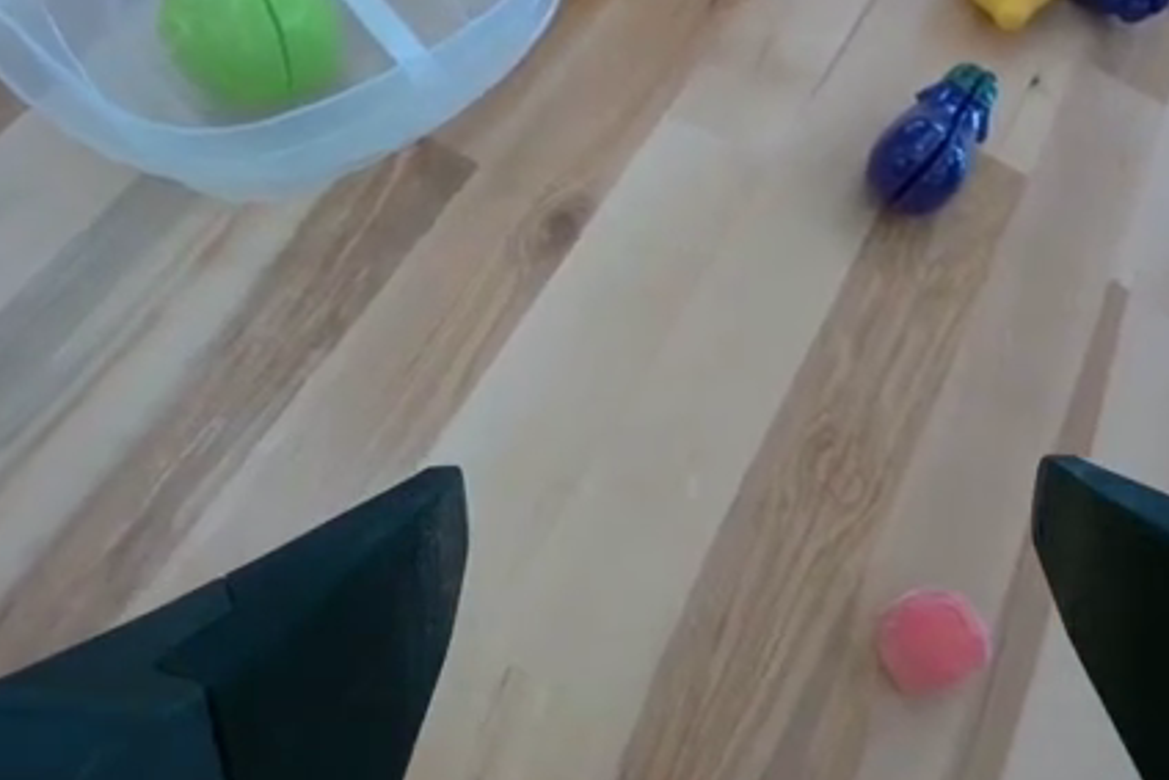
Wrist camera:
The way the green toy fruit @ (249, 9) must go, vertically in the frame, to land at the small pink toy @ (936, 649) is down.
Since the small pink toy won't move, the green toy fruit @ (249, 9) must go to the right in the image to meet it.
The purple toy eggplant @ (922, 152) sits, compared with the green toy fruit @ (249, 9), to the right in the photo.
The purple toy eggplant is the target; the vertical direction the small pink toy needs to travel in the image is up.
